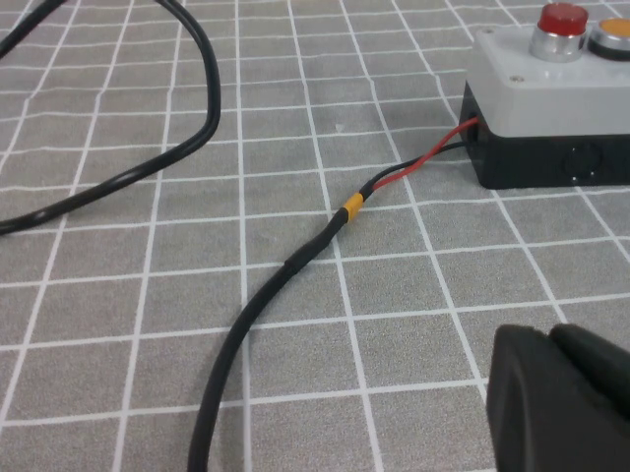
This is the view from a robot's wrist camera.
In this image, the depth of the spot at pixel 218,299 is roughly 29.0 cm.
From the lens, the spot at pixel 93,352 is about 26.9 cm away.
Along the camera's viewing axis, the spot at pixel 98,133 is 40.5 cm out.
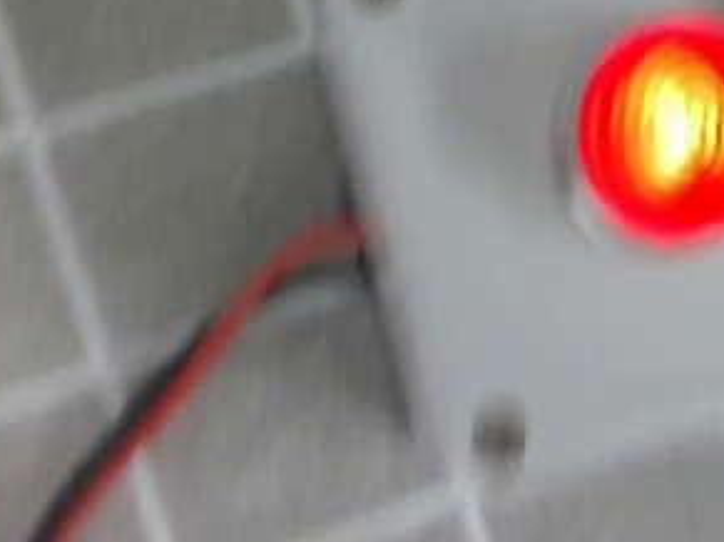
In this image, the depth of the spot at pixel 210,133 is roughly 24.9 cm.
From the lens, the spot at pixel 406,466 is about 24.8 cm away.
Along the camera's viewing axis, the spot at pixel 570,287 is 18.4 cm out.
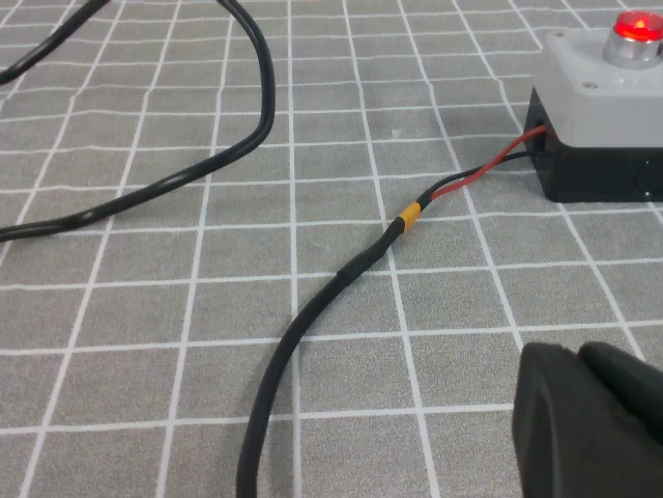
In this image, the depth of the spot at pixel 528,117 is roughly 38.2 cm.
From the lens, the spot at pixel 355,117 is about 41.6 cm away.
Along the camera's viewing axis, the spot at pixel 572,105 is 31.1 cm out.
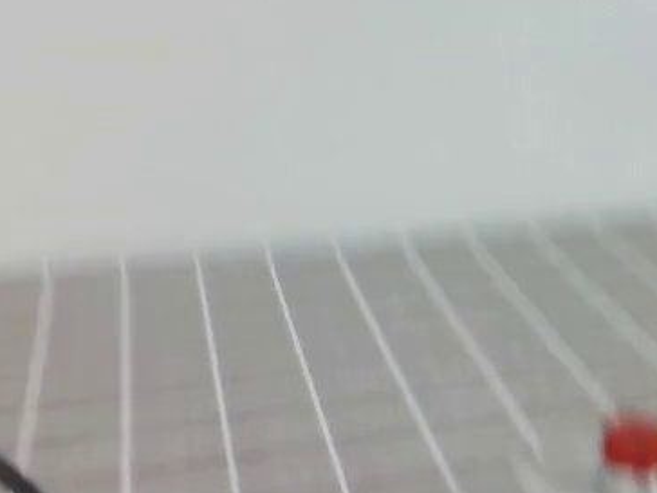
In this image, the depth of the spot at pixel 580,428 is roughly 53.2 cm.
From the lens, the spot at pixel 627,302 is about 65.5 cm away.
Along the camera's viewing axis, the spot at pixel 298,158 is 74.9 cm out.
